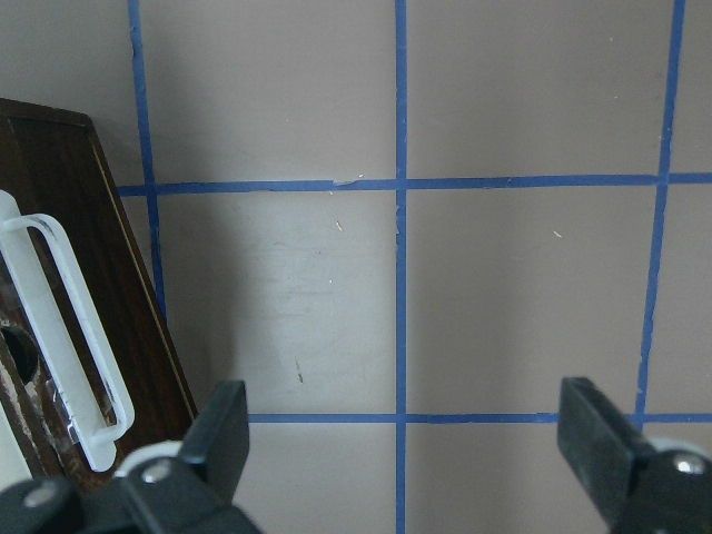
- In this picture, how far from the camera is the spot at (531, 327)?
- approx. 49.9 cm
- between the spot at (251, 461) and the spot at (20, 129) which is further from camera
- the spot at (251, 461)
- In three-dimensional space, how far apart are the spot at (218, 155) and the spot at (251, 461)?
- approx. 31.1 cm
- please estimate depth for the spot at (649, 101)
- approx. 45.2 cm
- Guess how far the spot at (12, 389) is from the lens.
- approx. 30.7 cm
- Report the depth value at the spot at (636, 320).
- approx. 49.4 cm
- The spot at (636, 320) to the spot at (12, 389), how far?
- approx. 50.4 cm
